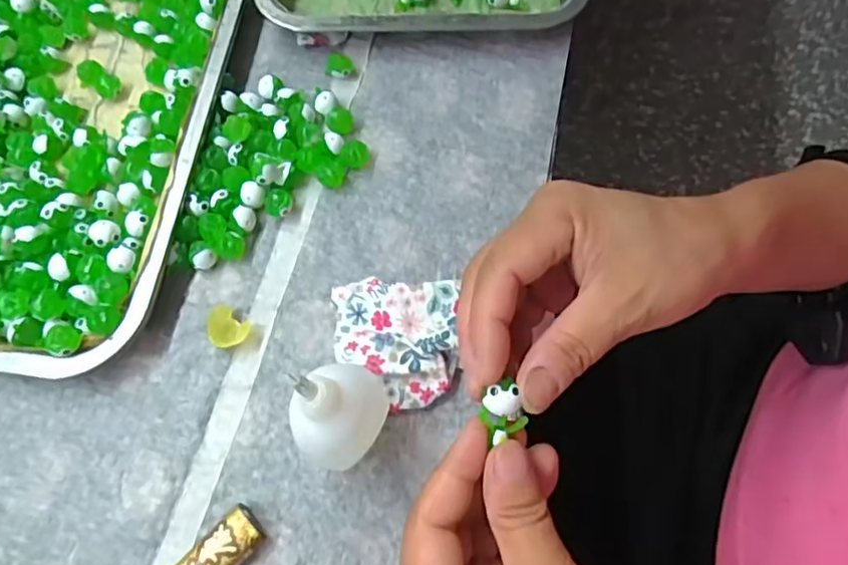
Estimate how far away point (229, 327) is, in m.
0.317
